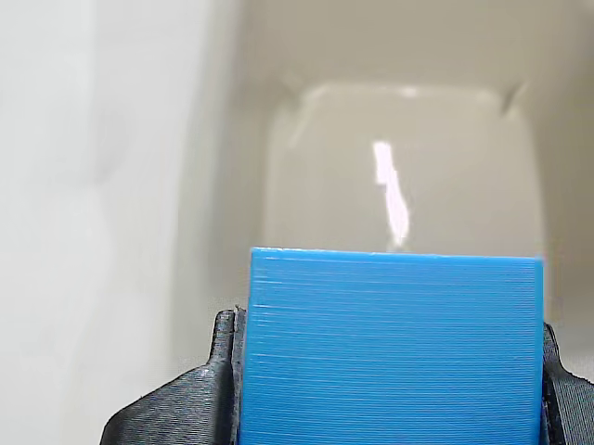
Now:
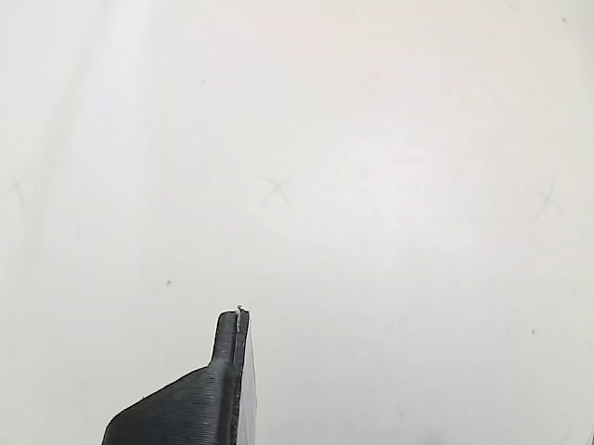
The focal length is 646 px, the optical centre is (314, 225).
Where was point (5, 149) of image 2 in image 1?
out of view
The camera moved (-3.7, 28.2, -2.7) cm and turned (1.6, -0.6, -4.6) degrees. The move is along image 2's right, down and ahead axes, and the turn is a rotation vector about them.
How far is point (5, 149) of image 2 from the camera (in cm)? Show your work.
Match in image 1: out of view, so can't triangulate
Depth by eye: about 22.8 cm
